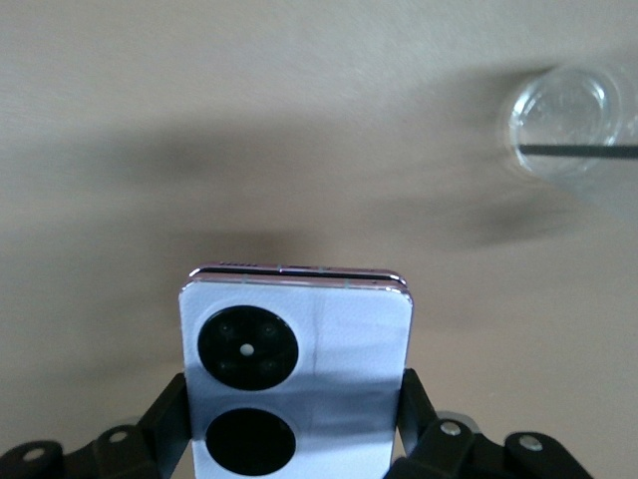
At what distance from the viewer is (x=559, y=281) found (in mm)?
247

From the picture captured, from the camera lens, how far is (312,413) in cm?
13.2

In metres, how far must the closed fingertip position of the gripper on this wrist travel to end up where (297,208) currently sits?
0.099

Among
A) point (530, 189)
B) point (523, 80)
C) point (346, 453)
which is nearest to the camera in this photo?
point (346, 453)

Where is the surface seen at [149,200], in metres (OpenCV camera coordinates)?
(-0.098, -0.023, 0.218)

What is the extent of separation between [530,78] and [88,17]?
22.8 cm

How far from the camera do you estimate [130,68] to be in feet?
0.640

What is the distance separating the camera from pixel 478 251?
0.238 m

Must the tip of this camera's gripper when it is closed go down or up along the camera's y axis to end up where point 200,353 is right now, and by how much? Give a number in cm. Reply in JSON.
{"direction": "up", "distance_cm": 2.4}

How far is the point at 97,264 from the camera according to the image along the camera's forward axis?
0.230 m

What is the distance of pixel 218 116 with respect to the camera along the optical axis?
20.5cm

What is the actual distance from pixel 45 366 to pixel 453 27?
0.320 meters

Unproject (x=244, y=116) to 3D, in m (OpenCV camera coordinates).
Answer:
(-0.041, -0.067, 0.206)

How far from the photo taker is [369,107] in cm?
20.7

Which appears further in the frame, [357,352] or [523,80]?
[523,80]

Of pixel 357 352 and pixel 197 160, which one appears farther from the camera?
pixel 197 160

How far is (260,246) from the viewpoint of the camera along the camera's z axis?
0.231 metres

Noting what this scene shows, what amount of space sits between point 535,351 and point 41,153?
33.0cm

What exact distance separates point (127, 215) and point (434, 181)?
178 millimetres

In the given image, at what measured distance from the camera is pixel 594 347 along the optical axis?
26.5cm

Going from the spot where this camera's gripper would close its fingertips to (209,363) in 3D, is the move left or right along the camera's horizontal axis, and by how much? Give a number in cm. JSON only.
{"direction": "left", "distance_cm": 2.5}

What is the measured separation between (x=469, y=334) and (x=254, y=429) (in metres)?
0.175

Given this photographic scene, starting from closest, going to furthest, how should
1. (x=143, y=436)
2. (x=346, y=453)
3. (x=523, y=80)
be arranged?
(x=143, y=436)
(x=346, y=453)
(x=523, y=80)

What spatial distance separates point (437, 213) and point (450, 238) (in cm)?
1.8

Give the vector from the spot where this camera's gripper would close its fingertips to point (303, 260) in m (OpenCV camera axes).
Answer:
(0.000, -0.048, 0.071)

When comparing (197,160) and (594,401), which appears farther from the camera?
(594,401)

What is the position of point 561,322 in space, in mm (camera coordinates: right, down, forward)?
(162, 55, 257)
